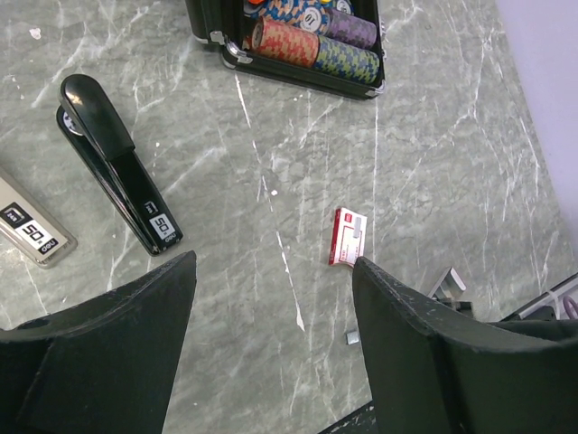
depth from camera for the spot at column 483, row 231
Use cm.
It's roughly 54 centimetres from the lens.

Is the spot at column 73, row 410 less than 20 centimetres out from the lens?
Yes

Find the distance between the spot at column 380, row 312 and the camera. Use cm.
Looks like 10 centimetres.

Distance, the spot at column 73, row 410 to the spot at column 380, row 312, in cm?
Estimated: 8 centimetres.

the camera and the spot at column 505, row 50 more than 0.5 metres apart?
Yes

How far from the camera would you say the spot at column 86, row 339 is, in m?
About 0.07 metres.

